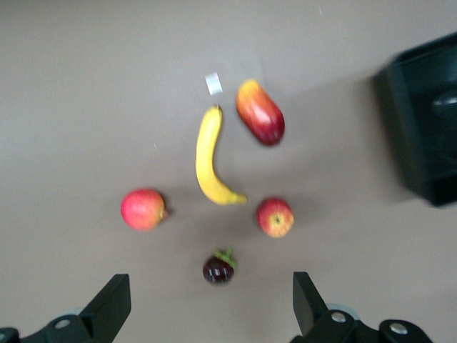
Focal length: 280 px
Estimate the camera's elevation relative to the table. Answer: ~53.5cm
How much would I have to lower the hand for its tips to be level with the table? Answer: ~38.6cm
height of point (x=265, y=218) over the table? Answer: ~6.4cm
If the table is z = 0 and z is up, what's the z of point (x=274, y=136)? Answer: ~4.8cm
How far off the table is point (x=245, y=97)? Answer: ~4.4cm
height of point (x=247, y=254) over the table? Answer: ~0.0cm
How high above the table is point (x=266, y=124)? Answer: ~5.4cm
